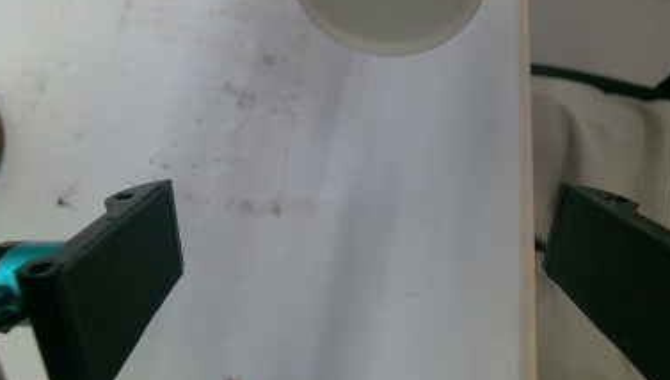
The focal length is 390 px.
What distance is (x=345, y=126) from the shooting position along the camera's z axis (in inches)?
9.21

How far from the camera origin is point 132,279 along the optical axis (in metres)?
0.075

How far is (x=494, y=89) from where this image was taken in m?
0.251

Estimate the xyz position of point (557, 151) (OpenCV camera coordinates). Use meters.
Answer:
(0.213, -0.037, 0.373)

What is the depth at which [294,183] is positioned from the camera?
220mm

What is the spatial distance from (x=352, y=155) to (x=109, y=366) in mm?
178

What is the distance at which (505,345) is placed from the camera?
0.204 m

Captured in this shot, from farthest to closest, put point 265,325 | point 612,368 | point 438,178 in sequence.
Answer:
1. point 612,368
2. point 438,178
3. point 265,325

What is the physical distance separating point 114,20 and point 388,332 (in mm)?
254

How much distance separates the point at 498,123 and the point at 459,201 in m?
0.060

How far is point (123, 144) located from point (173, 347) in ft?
0.382

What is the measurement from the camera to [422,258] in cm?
21.4

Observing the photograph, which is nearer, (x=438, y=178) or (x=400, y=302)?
(x=400, y=302)

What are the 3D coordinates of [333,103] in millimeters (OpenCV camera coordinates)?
(-1, -53, 238)

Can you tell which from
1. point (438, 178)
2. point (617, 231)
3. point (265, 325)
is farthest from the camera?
point (438, 178)

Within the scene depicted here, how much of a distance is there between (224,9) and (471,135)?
0.590 ft

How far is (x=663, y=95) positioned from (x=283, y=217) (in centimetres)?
59.1

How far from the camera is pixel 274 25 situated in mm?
251

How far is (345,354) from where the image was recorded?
19.6 centimetres

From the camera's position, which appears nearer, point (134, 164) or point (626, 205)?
point (626, 205)

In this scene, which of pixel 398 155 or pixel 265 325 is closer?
pixel 265 325

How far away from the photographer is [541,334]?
32.3 centimetres

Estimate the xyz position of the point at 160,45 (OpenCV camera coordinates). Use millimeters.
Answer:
(-111, -92, 240)
